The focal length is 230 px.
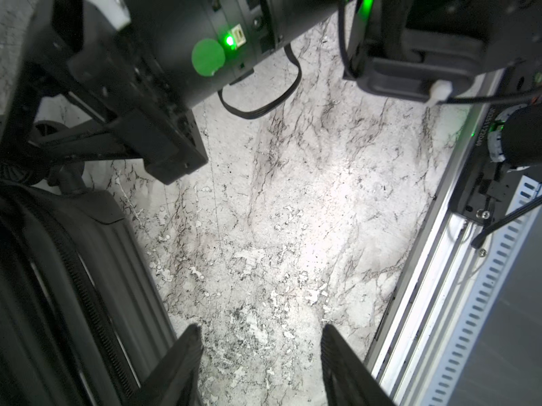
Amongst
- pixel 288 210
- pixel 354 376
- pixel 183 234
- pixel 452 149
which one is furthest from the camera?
pixel 452 149

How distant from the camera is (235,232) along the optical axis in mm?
245

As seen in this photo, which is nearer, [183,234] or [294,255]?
[183,234]

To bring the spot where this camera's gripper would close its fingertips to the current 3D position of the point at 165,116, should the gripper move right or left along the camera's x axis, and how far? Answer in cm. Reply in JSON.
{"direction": "left", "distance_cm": 3.9}

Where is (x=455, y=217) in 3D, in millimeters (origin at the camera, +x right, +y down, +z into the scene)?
(218, 16, 288)

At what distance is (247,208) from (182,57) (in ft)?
0.541

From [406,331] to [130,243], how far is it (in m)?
0.336

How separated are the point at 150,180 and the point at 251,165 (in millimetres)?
104

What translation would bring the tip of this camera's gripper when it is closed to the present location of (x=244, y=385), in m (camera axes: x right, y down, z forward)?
(-0.026, 0.155, 0.176)

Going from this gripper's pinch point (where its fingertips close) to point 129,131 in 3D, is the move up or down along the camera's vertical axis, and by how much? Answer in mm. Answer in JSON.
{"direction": "up", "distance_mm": 79}

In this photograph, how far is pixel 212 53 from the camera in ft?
0.316

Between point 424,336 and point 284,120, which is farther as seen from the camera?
point 424,336

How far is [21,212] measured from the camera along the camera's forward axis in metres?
0.129

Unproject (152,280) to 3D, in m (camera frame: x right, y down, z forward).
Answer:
(-0.121, 0.074, 0.221)

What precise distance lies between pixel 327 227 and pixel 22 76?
0.256 m

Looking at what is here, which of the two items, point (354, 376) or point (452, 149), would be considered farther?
point (452, 149)

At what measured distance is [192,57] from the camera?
0.311ft

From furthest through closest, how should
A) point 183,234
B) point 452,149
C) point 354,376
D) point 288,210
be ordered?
point 452,149, point 288,210, point 183,234, point 354,376

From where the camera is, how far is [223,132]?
231 millimetres

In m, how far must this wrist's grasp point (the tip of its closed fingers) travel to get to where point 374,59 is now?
0.116

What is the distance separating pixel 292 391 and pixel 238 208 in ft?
0.750

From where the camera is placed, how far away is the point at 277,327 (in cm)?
27.0

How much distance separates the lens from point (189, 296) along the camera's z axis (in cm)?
24.2

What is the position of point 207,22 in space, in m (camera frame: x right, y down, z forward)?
(-0.025, -0.067, 0.089)

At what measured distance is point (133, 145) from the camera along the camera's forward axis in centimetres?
9.6

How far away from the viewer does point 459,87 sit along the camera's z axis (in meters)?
0.105

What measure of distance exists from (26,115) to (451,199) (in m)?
0.378
